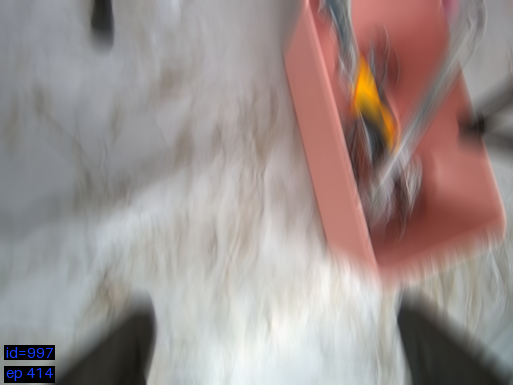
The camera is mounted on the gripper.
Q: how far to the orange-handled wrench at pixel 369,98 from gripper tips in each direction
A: Right by 7.9 cm; up by 3.2 cm; forward by 16.3 cm
